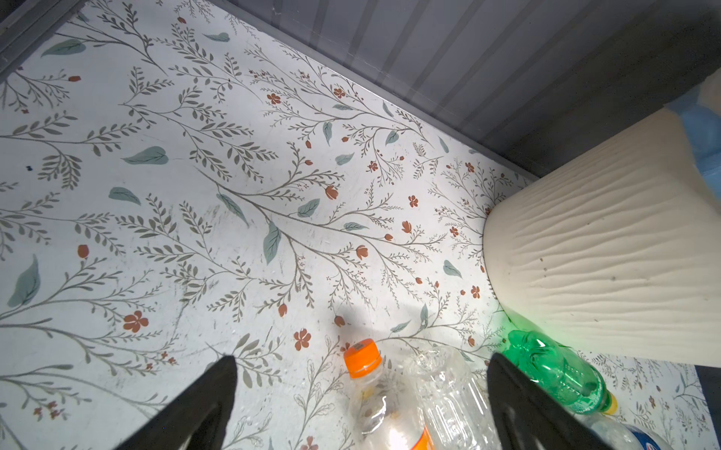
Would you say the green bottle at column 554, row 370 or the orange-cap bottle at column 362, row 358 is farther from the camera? The green bottle
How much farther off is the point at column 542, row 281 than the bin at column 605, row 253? 5 cm
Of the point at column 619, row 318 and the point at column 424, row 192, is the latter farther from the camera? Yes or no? Yes
